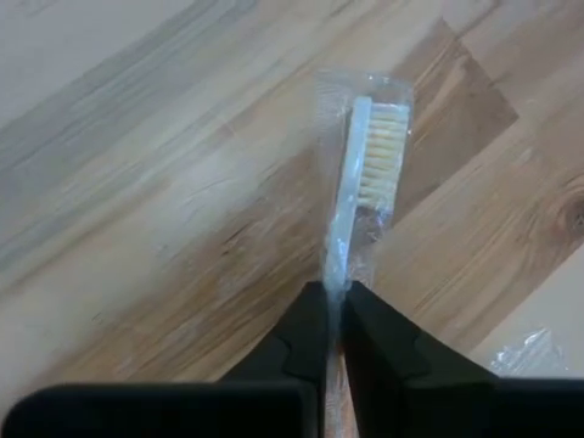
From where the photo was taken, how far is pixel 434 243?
0.386ft

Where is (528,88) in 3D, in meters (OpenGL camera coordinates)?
(0.077, 0.042, -0.126)

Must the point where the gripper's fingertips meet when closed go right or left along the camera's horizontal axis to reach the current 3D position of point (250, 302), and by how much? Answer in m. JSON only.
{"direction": "left", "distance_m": 0.024}

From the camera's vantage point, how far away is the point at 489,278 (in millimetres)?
119

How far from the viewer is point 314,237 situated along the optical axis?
11.3 centimetres

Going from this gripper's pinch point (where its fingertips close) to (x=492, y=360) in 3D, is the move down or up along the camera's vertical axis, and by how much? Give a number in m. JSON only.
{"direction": "down", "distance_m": 0.023}

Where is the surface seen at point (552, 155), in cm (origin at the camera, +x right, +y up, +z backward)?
(8.4, 2.1, -12.5)

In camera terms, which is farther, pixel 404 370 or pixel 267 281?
pixel 267 281

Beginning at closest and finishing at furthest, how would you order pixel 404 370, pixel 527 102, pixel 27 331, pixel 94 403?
pixel 94 403, pixel 404 370, pixel 27 331, pixel 527 102

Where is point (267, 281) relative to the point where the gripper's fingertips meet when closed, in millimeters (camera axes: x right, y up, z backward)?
(-19, 3, -2)

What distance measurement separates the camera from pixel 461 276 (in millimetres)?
118

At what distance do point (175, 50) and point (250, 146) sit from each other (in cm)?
3.5

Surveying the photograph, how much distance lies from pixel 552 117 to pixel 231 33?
0.345ft

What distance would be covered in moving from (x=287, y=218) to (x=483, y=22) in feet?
0.297

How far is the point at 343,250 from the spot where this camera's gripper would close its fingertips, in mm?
12

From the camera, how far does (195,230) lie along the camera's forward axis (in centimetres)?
11.0

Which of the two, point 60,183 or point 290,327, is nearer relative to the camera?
point 290,327

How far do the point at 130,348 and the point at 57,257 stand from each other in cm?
3.1

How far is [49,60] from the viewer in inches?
4.29

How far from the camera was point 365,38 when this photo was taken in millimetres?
120

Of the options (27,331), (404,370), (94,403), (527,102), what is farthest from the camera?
(527,102)

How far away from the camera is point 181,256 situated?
10.9cm

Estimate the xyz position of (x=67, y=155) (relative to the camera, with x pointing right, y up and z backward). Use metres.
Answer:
(-0.061, 0.017, -0.107)

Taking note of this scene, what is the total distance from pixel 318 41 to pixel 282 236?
6.0cm

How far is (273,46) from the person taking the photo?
11.7 centimetres

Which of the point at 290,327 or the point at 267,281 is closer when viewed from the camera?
the point at 290,327
